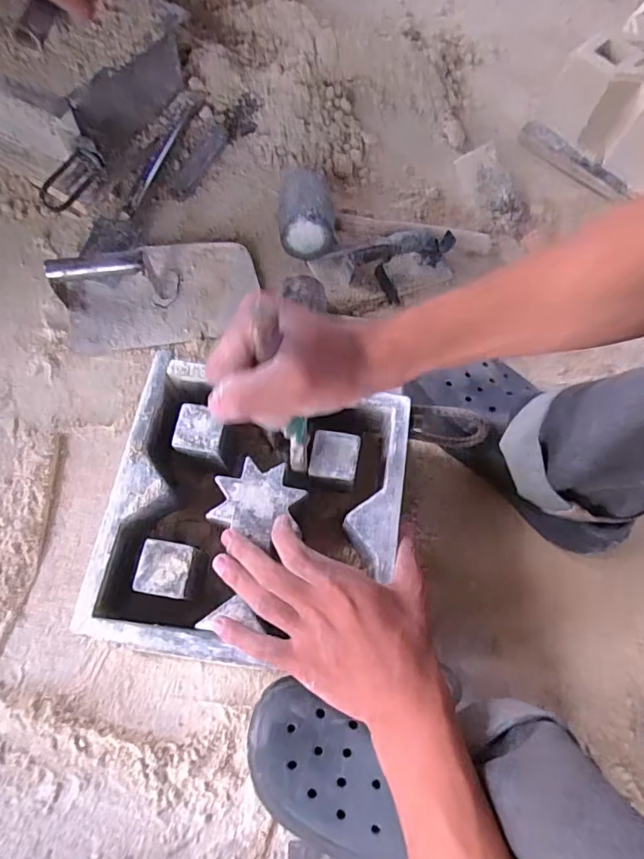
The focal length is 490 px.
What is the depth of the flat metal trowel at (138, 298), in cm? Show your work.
Edges: (68, 309), (258, 281)
Physical span ≈ 22.4 cm
Span in the image = √((258 - 68)² + (309 - 281)²) = 192 px
Distance = focal length · physical span / span in the image = 490 · 22.4 / 192 = 57.2 cm
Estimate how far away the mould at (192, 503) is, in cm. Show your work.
Edges: (109, 495), (396, 551)
Physical span ≈ 25.1 cm
Span in the image = √((396 - 109)² + (551 - 495)²) = 292 px
Distance = focal length · physical span / span in the image = 490 · 25.1 / 292 = 42.1 cm
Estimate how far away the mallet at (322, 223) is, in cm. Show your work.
Edges: (281, 180), (486, 254)
Physical span ≈ 28.9 cm
Span in the image = √((486 - 281)² + (254 - 180)²) = 218 px
Distance = focal length · physical span / span in the image = 490 · 28.9 / 218 = 65.0 cm
